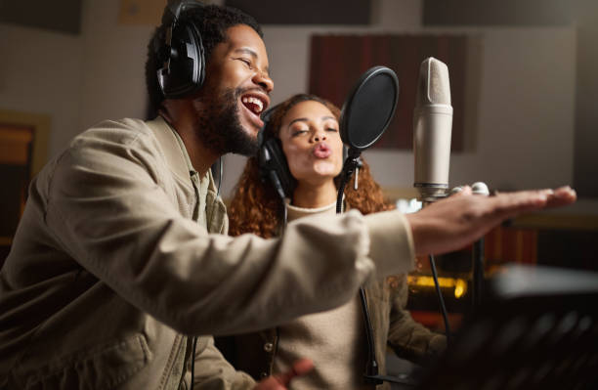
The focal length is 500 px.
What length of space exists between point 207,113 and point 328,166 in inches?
24.6

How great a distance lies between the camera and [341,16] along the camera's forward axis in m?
4.16

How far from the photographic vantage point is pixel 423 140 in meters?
0.92

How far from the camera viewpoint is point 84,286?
35.6 inches

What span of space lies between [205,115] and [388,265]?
2.36 feet

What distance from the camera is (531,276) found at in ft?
10.2

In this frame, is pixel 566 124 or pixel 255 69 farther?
pixel 566 124

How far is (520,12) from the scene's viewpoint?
12.9 feet

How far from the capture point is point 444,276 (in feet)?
4.18

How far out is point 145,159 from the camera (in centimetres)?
81

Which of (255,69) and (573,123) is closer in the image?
(255,69)

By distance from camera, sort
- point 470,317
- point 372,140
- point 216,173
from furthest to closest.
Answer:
point 216,173, point 372,140, point 470,317

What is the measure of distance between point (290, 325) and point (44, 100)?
3552mm

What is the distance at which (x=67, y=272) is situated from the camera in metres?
0.91

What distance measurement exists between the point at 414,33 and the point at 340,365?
10.4ft

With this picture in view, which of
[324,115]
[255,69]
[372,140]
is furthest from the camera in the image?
[324,115]

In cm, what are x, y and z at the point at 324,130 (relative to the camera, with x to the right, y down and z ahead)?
(9, -23, 180)

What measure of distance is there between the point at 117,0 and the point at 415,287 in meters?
4.01

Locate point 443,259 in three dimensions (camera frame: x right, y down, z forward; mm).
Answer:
(573, 256, 2000)

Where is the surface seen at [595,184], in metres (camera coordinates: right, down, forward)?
(2.19, -0.08, 3.71)

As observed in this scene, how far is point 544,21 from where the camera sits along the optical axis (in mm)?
3930

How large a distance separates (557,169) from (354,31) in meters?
1.93
